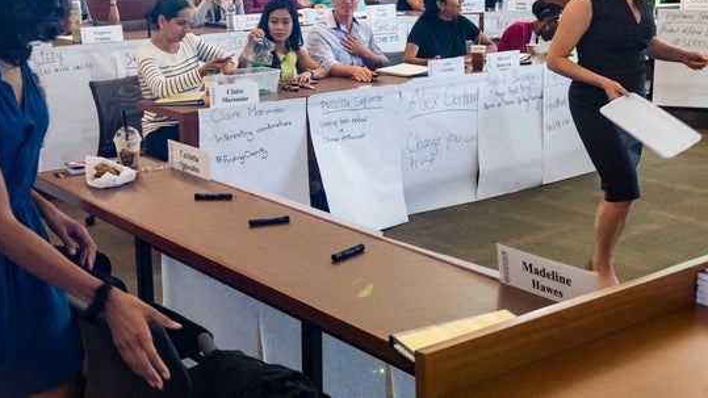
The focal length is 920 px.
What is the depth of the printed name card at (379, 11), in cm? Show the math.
Edge pixels: (366, 11), (396, 10)
Physical span ~ 21.2 cm
Span in pixels = sqrt((396 - 366)**2 + (11 - 10)**2) = 30 px
Distance from the camera = focal length * physical span / span in pixels = 920 * 21.2 / 30 = 650.1 cm
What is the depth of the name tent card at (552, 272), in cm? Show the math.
Edge pixels: (497, 258), (597, 289)
Physical span ~ 21.3 cm
Span in pixels = sqrt((597 - 497)**2 + (289 - 258)**2) = 105 px
Distance from the camera = focal length * physical span / span in pixels = 920 * 21.3 / 105 = 186.6 cm
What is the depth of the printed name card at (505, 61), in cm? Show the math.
Edge pixels: (485, 62), (520, 58)
Physical span ~ 19.1 cm
Span in pixels = sqrt((520 - 485)**2 + (62 - 58)**2) = 35 px
Distance from the camera = focal length * physical span / span in pixels = 920 * 19.1 / 35 = 502.1 cm
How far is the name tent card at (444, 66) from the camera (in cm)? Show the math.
Edge pixels: (428, 69), (465, 65)
Physical span ~ 18.8 cm
Span in pixels = sqrt((465 - 428)**2 + (69 - 65)**2) = 37 px
Distance from the camera = focal length * physical span / span in pixels = 920 * 18.8 / 37 = 467.5 cm
